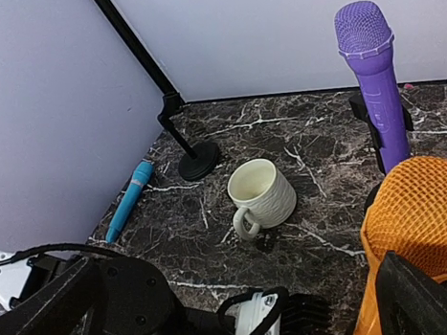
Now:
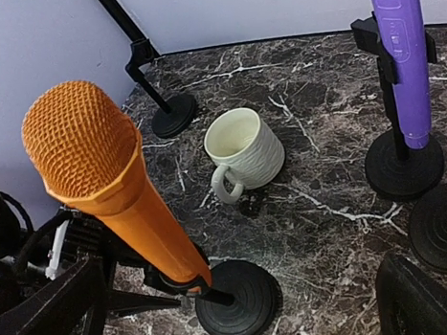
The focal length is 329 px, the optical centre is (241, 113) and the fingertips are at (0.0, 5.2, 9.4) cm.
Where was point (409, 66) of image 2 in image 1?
[390, 135]
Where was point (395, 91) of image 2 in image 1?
[381, 152]
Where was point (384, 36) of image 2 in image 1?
[370, 113]
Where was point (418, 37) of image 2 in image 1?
[395, 114]
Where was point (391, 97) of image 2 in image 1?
[379, 156]
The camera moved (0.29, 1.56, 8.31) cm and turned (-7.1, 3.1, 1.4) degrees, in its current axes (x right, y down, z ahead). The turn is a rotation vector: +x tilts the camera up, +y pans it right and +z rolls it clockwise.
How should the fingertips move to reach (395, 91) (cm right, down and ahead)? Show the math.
In image 1: (381, 152)
Lens distortion: large, but it has little effect on this depth
Without the rotation = (381, 152) rotated by (7.1, -3.1, -1.4) degrees = (360, 108)
Parallax in x = 360 − 395 = -35 px
Pixels from centre = 360 − 241 = 119 px
Depth = (focal length × move right − pixels from centre × move ahead) / parallax = (329 × 0.29 − 119 × 8.31) / (-35) = (95.41 − 988.89) / (-35) = -893.48 / (-35) = 25.5 cm
Right of the camera ≈ 13.0 cm
Down from the camera ≈ -1.8 cm
From the fingertips = (right, down, depth) − fingertips = (13.0, -1.8, 25.5) − (0.0, 5.2, 9.4) = (13.0, -7.0, 16.1) cm
Between the fingers? no
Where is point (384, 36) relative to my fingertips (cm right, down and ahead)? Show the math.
In image 1: (370, 113)
Lens distortion: too large to triangulate
Estimated depth ≈ 21.7 cm
Right of the camera ≈ 10.3 cm
Down from the camera ≈ -5.5 cm
From the fingertips = (right, down, depth) − fingertips = (10.3, -5.5, 21.7) − (0.0, 5.2, 9.4) = (10.3, -10.7, 12.3) cm
Between the fingers? no
